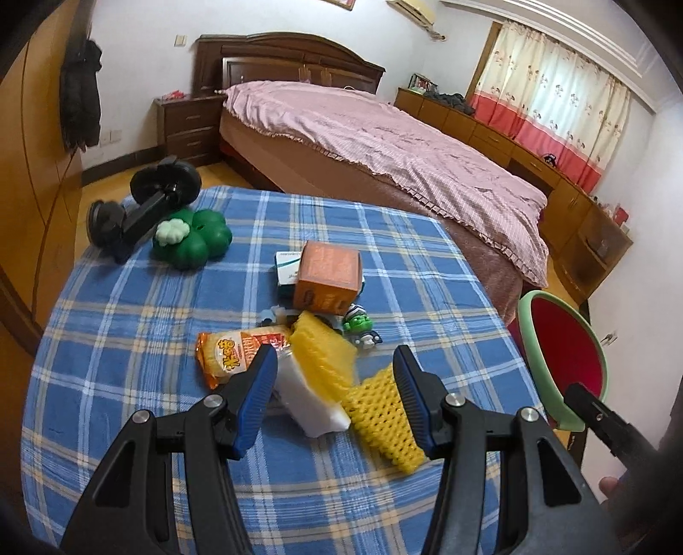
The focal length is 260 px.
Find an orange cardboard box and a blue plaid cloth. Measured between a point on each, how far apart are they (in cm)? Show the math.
Orange cardboard box: at (331, 270), depth ≈ 20.9 cm
Blue plaid cloth: at (117, 346), depth ≈ 16.9 cm
Gap across the image ≈ 20.4 cm
Depth gap = 20.9 - 16.9 = 4.0 cm
Distance = sqrt(gap across the image^2 + depth gap^2) = sqrt(20.4^2 + 4.0^2) = 20.8 cm
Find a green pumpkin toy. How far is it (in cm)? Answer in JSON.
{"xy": [191, 238], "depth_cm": 24.3}
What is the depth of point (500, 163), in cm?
231.1
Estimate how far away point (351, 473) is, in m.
0.157
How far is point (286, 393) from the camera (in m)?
0.162
